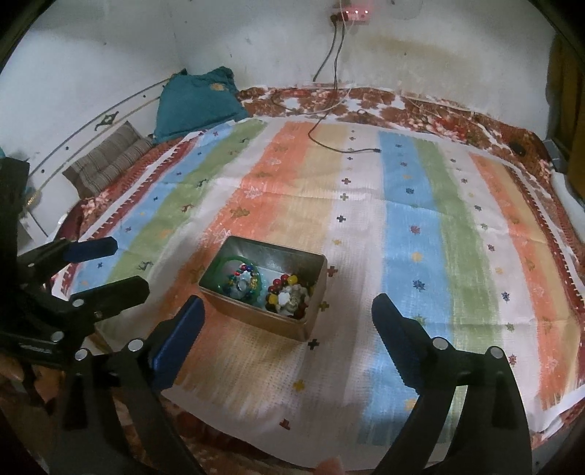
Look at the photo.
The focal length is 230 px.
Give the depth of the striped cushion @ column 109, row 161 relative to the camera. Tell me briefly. Close to 60.9 cm.
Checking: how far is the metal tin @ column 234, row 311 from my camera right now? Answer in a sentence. It's roughly 25.8 cm from the lens.
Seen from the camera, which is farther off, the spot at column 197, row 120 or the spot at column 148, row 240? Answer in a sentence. That's the spot at column 197, row 120.
